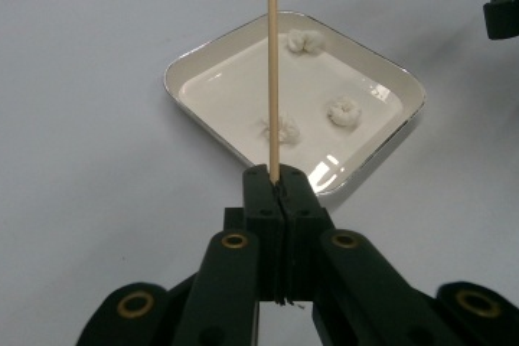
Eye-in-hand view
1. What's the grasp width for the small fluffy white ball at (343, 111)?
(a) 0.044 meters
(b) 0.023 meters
(b)
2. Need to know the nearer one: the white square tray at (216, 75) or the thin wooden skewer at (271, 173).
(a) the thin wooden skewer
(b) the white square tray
(a)
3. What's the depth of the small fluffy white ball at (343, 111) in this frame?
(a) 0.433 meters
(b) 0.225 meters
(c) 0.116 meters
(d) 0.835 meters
(b)
